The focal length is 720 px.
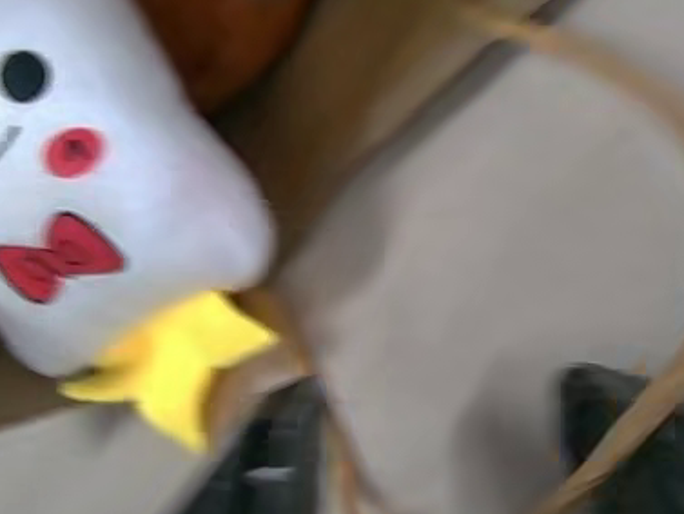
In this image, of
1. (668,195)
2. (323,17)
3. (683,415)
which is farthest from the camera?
(323,17)

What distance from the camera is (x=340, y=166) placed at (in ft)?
0.487

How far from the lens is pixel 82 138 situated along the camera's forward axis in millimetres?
129

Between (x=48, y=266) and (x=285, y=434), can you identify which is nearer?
(x=285, y=434)

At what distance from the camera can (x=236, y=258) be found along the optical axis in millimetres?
129

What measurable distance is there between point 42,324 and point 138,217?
0.100 ft

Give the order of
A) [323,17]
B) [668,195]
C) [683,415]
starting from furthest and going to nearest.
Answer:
[323,17] → [668,195] → [683,415]

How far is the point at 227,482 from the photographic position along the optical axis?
0.072 metres

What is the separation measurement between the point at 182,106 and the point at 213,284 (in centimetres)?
3.4

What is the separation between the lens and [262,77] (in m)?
0.168

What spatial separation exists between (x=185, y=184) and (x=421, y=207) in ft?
0.147

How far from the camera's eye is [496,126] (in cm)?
13.7

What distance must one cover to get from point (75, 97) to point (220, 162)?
2.7 centimetres

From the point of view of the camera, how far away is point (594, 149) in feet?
0.398

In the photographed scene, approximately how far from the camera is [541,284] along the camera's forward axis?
11.8cm

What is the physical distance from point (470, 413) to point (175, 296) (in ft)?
0.190

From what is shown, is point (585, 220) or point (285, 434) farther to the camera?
point (585, 220)

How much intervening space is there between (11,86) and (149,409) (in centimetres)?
6.5

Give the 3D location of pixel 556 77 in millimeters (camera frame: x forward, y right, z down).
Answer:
(133, 39, -33)

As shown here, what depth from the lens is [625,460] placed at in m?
0.073

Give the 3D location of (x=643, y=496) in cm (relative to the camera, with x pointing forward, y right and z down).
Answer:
(6.9, 3.1, 2.4)

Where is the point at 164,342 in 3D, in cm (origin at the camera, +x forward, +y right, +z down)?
(14.0, -3.4, 1.7)
